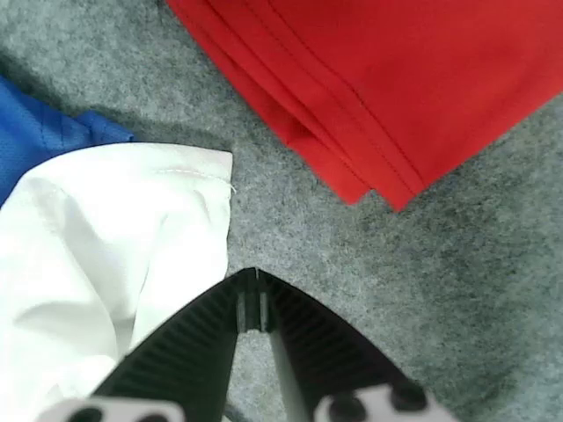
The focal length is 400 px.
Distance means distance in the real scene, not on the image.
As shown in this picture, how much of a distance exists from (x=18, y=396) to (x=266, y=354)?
11.2cm

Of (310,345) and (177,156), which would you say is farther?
(177,156)

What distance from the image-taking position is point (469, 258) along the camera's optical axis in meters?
0.194

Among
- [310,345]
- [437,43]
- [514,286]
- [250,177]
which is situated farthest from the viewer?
[514,286]

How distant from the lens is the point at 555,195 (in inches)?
7.16

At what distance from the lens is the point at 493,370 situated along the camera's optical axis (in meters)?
0.223

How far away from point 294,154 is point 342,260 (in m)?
0.058

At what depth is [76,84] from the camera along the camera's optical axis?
15.6 cm

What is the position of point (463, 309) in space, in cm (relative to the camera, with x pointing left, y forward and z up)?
(-9.4, 20.6, -5.0)

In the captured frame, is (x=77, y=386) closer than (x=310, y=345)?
No

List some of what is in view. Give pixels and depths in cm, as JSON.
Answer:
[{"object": "crumpled white shirt", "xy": [106, 245], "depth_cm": 16.8}]

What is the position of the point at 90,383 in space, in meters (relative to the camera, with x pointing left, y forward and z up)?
(0.073, 0.153, -0.066)

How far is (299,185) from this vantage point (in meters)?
0.176

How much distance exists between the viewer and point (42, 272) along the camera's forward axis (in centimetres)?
14.6

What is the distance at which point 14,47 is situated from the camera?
15.0 cm

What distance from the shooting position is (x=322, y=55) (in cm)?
14.9

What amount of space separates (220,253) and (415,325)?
11.3 cm

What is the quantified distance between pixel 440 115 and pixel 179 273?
4.82 inches
